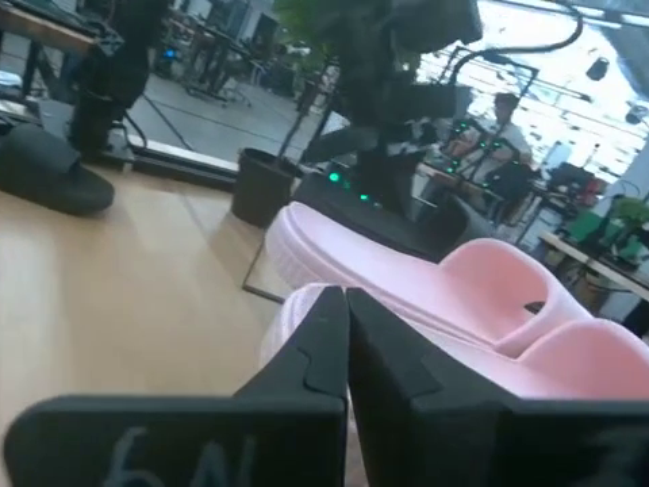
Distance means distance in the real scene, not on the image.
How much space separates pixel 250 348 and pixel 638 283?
279.8 centimetres

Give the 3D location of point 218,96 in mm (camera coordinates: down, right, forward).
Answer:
(-1604, -1164, 4697)

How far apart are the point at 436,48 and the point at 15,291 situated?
0.416 meters

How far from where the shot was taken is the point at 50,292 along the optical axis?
360mm

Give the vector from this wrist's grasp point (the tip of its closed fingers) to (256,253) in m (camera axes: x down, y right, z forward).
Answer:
(-0.004, -0.102, 0.513)

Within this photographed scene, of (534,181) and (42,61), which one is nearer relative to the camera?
(42,61)

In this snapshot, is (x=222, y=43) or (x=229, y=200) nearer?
(x=229, y=200)

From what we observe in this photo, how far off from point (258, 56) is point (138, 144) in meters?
4.390

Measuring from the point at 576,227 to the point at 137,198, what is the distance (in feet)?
10.378

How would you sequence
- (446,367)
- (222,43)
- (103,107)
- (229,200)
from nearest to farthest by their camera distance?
1. (446,367)
2. (103,107)
3. (229,200)
4. (222,43)

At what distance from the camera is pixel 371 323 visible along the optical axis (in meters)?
0.085

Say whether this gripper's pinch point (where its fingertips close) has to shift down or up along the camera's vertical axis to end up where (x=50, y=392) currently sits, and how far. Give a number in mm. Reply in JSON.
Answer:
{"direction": "down", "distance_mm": 83}

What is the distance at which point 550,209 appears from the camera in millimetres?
3697

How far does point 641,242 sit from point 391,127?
10.311 feet

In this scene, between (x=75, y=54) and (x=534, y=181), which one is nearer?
(x=75, y=54)

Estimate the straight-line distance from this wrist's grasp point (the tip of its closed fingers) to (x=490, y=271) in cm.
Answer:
20.2

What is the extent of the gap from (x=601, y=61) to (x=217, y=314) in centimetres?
454.8

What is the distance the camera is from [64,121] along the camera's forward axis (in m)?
0.653

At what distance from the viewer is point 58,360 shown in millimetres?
306

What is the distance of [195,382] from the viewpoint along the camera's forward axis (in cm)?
35.4

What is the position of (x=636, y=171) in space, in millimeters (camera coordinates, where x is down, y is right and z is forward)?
(-561, 2406, 3523)

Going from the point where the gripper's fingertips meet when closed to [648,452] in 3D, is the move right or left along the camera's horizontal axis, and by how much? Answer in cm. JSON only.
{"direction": "right", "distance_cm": 2.3}

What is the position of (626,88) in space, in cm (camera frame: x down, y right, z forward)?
(-130.3, 253.4, 381.6)

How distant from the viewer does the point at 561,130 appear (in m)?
3.890

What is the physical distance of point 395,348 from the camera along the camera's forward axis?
0.075 metres

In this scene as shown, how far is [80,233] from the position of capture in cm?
45.9

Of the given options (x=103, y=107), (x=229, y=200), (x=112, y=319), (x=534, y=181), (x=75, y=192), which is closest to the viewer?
(x=112, y=319)
